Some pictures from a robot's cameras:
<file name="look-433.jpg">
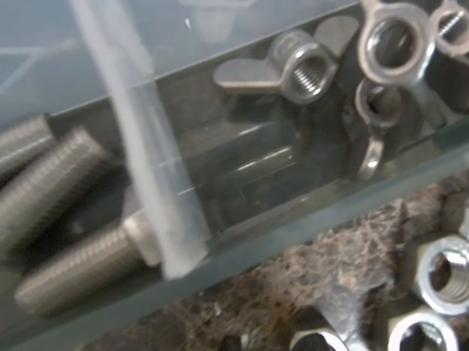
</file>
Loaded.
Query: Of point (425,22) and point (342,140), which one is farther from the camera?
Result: Point (342,140)
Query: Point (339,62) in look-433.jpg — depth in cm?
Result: 9.6 cm
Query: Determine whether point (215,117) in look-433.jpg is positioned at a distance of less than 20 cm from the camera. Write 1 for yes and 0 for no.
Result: 1
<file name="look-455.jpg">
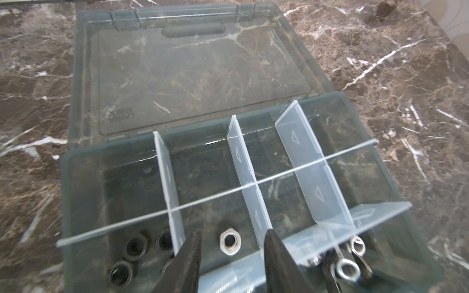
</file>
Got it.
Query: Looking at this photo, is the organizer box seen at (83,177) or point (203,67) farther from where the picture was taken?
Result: Point (203,67)
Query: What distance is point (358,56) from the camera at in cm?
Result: 30.3 cm
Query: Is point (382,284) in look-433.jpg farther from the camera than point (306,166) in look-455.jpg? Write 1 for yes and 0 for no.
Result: 0
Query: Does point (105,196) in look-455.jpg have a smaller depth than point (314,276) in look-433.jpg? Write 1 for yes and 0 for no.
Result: 0
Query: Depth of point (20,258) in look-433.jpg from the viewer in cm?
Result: 9.9 cm
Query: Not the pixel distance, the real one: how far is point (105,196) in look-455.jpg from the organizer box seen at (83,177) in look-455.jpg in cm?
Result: 3.0 cm
